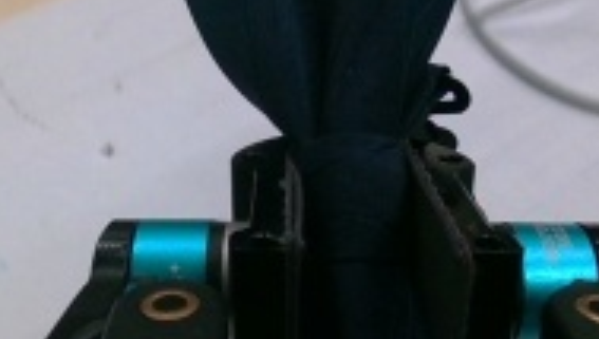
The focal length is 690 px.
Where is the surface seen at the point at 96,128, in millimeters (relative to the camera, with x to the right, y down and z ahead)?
(-82, -17, 275)

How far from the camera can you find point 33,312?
23.0 centimetres

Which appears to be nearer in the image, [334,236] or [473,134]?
[334,236]

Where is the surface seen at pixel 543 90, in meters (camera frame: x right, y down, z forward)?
(0.103, -0.034, 0.295)

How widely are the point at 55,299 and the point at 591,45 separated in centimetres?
24.9

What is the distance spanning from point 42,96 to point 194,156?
0.237 ft

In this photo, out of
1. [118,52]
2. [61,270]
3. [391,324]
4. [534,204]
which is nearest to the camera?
[391,324]

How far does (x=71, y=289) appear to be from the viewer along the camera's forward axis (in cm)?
23.5

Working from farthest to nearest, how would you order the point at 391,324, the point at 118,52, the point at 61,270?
the point at 118,52 > the point at 61,270 > the point at 391,324

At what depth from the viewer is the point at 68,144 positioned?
27.0 centimetres

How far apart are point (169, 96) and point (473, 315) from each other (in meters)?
0.233

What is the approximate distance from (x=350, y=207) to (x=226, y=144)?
0.636ft

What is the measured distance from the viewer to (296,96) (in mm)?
88

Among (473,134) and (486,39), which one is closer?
(473,134)

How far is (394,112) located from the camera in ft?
0.286

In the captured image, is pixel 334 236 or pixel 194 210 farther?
pixel 194 210

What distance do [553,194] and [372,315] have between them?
0.205 metres

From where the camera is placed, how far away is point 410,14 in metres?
0.088

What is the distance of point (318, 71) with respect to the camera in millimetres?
89

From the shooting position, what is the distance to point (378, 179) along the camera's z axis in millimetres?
84

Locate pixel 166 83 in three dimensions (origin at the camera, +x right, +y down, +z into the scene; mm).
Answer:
(-56, -36, 290)

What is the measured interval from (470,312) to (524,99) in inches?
9.42

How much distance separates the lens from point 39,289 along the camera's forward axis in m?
0.235
